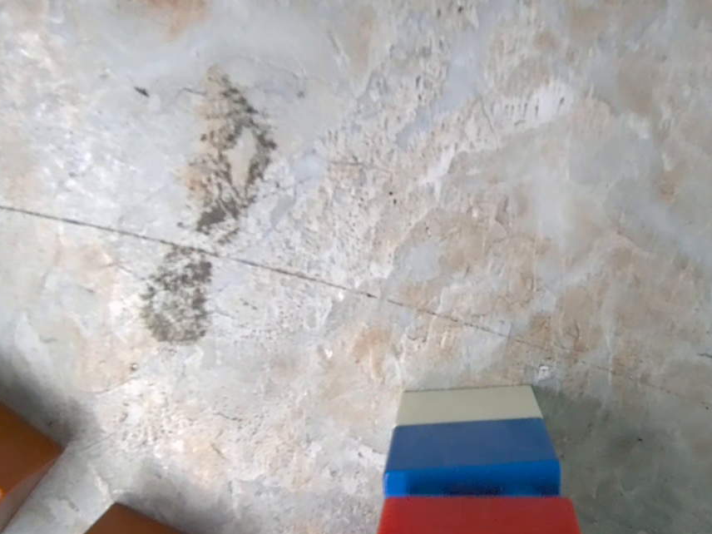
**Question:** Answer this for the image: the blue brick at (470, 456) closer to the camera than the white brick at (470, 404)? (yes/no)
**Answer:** yes

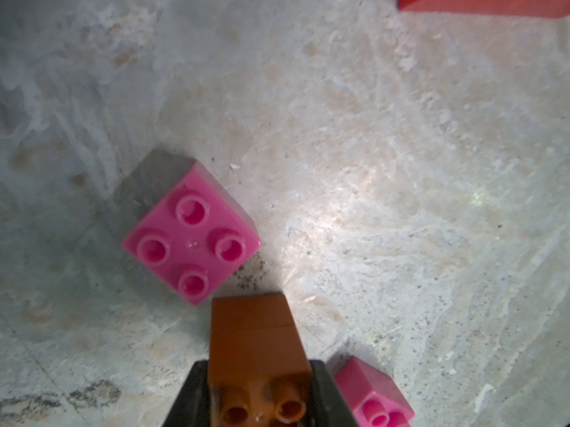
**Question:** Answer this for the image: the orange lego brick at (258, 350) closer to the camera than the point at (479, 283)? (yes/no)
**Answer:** yes

